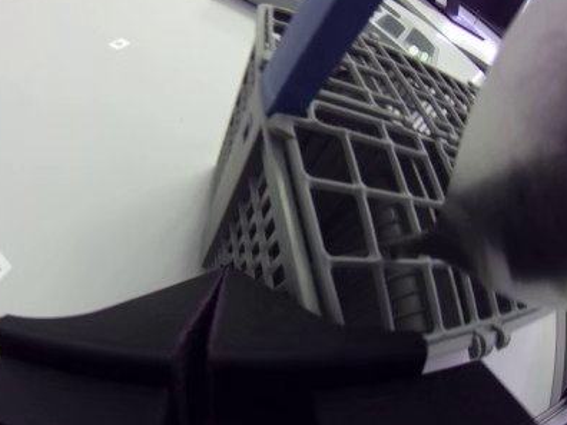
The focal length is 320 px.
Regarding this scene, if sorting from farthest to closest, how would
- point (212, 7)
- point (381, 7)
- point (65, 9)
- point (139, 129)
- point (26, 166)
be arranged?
point (381, 7), point (212, 7), point (65, 9), point (139, 129), point (26, 166)

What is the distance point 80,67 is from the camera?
0.220 m

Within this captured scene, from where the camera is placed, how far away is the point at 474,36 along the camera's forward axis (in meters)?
1.132

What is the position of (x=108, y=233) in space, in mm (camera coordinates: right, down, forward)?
(-100, 14, 167)

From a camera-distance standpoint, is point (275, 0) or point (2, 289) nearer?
point (2, 289)

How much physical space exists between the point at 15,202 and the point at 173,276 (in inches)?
4.41

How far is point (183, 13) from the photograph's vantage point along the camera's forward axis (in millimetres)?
318

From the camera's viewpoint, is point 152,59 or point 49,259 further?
point 152,59

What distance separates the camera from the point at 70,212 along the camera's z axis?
16.2cm

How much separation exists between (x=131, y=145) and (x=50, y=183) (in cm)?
6.3

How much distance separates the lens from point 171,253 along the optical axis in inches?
6.96

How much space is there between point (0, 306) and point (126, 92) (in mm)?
186

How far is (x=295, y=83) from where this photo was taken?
0.097 metres

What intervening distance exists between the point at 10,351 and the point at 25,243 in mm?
151

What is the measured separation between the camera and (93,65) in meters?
0.227

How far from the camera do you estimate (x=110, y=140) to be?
0.198m

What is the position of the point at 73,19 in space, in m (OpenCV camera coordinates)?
(-0.222, -0.209, 0.250)
